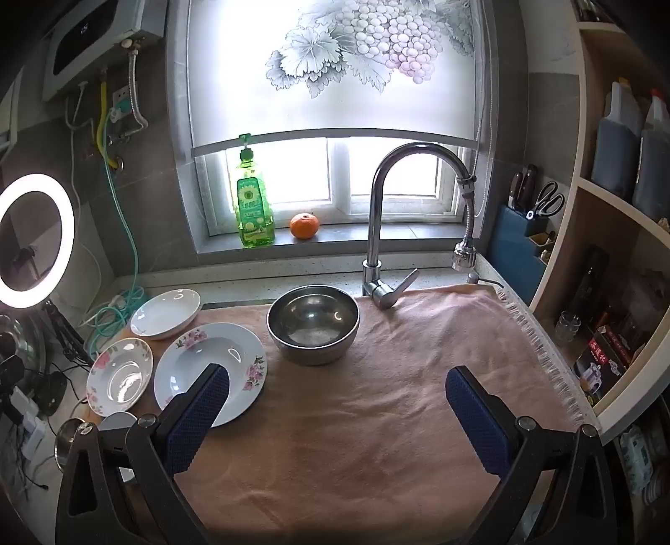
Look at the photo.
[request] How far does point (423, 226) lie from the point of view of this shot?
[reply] About 71.9 centimeters.
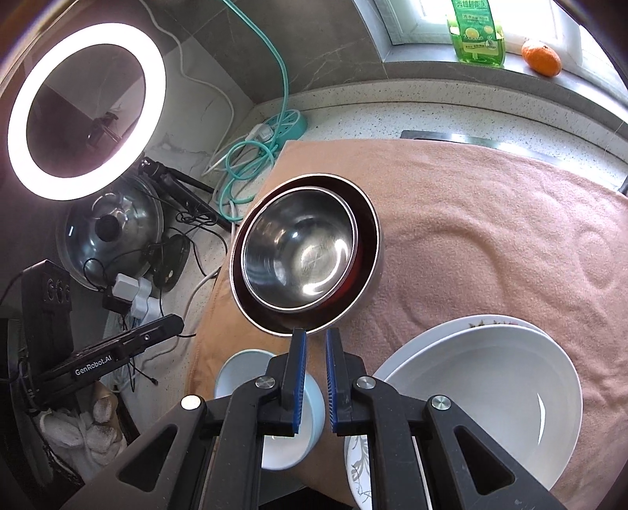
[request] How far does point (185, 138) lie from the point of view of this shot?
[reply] About 40.5 centimeters.
